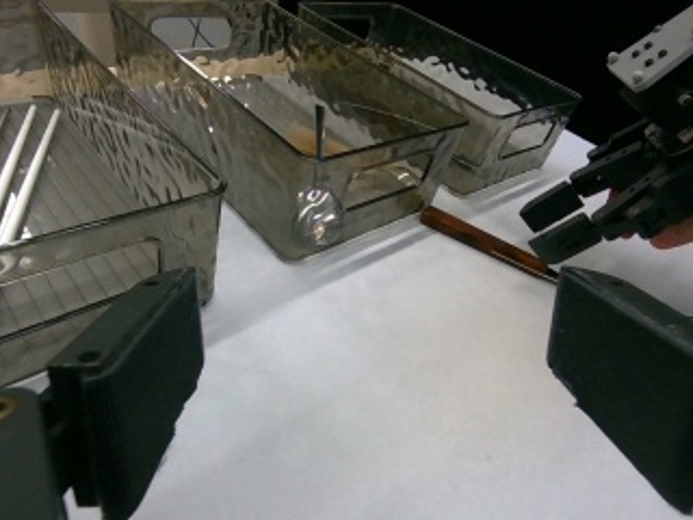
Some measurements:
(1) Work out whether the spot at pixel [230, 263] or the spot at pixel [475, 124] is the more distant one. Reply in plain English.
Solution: Out of the spot at pixel [230, 263] and the spot at pixel [475, 124], the one further from the camera is the spot at pixel [475, 124].
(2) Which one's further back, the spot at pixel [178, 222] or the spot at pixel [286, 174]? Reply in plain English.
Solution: Of the two, the spot at pixel [178, 222] and the spot at pixel [286, 174], the farther is the spot at pixel [286, 174].
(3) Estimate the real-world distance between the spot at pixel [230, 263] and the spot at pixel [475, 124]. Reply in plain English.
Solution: Going straight from the spot at pixel [230, 263] to the spot at pixel [475, 124] covers 22.1 centimetres.
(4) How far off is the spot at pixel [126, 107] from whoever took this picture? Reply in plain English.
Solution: From the lens, the spot at pixel [126, 107] is about 26.8 centimetres away.
